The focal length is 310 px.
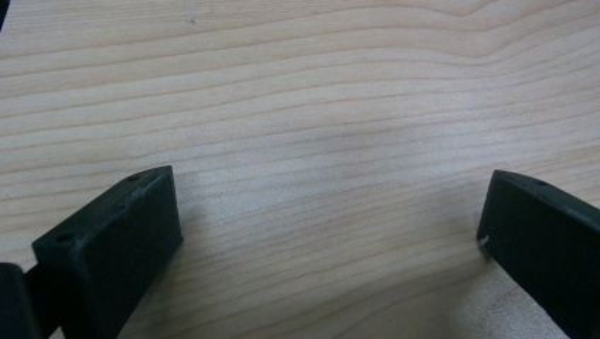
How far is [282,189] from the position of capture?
112mm

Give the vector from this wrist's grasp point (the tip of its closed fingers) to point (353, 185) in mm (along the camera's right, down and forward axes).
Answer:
(10, -2, -1)

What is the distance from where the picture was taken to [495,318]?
0.097 meters

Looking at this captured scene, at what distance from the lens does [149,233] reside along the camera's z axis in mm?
73

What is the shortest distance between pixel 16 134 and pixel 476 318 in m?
0.178

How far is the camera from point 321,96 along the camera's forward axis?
4.98 inches

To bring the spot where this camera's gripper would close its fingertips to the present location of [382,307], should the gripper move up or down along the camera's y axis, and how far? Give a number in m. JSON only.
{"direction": "down", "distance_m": 0.036}

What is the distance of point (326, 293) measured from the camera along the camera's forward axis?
0.099 meters

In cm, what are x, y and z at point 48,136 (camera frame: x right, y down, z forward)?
(-9.8, -1.3, 11.8)

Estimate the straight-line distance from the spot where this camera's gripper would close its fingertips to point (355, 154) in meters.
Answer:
0.018

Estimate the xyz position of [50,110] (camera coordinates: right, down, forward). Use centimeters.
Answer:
(-10.0, -2.4, 12.2)

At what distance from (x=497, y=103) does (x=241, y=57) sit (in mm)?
108

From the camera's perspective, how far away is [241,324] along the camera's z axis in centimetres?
9.5

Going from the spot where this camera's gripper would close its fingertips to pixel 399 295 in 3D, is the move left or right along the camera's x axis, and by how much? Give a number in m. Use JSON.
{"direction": "right", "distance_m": 0.022}

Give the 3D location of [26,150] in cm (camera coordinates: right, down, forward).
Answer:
(-10.5, -0.7, 11.6)

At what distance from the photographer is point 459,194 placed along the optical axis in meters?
0.112

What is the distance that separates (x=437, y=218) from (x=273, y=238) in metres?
0.058

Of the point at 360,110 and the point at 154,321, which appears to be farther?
the point at 360,110

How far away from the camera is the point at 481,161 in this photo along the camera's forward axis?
11.7 centimetres

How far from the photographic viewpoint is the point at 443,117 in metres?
0.123

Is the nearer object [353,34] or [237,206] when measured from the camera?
[237,206]

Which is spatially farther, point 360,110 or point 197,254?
point 360,110

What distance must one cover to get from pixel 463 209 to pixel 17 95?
181 mm

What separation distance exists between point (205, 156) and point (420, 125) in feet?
0.279

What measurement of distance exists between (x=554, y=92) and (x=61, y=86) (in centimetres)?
20.5
